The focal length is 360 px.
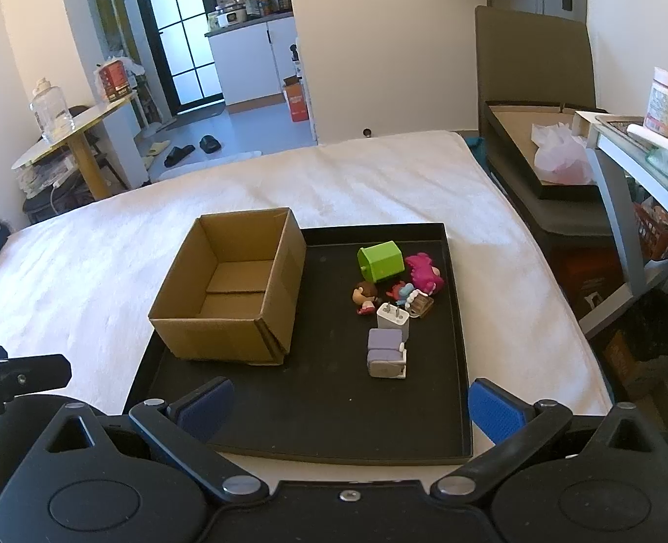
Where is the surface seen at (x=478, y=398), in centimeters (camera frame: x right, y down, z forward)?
(4.8, 4.1, 10.8)

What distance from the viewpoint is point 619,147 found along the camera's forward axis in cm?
30.2

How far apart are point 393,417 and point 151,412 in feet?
1.094

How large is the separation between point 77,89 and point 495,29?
1980mm

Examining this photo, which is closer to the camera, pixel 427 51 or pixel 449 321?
pixel 449 321

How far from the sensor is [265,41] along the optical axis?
2.419m

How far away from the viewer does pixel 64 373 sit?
0.158m

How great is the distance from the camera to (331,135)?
1828mm

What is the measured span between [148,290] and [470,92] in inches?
69.50

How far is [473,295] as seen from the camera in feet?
1.522

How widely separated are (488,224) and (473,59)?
1.445 metres

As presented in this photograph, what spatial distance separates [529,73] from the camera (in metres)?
0.778

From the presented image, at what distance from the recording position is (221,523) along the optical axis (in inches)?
1.74

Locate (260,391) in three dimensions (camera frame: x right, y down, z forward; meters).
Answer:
(-0.089, 0.143, 0.416)

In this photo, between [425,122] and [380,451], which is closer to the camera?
[380,451]

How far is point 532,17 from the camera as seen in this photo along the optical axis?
27.70 inches

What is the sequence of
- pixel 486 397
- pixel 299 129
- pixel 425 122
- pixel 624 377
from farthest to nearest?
pixel 299 129 > pixel 425 122 > pixel 624 377 > pixel 486 397

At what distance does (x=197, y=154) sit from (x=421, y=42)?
1597 mm

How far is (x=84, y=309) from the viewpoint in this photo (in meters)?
0.586

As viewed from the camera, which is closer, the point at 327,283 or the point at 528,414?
the point at 528,414

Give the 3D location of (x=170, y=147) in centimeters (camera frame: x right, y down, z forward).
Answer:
(-125.8, -96.4, 248.6)

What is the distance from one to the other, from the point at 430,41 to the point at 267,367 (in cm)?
169.7

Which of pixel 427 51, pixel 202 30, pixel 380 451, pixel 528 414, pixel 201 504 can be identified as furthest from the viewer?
pixel 202 30
